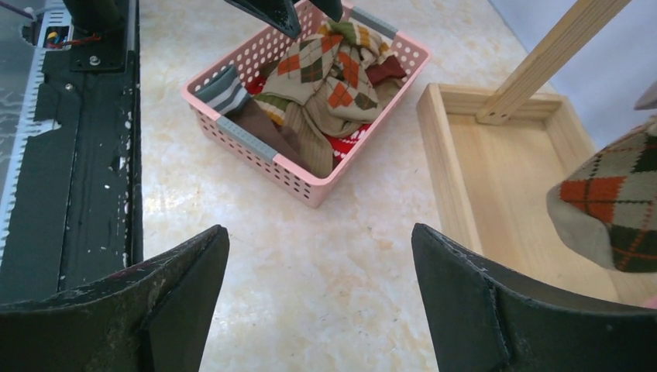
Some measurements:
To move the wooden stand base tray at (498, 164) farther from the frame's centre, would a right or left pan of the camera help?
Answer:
left
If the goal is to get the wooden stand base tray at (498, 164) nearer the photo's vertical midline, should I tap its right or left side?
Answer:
right
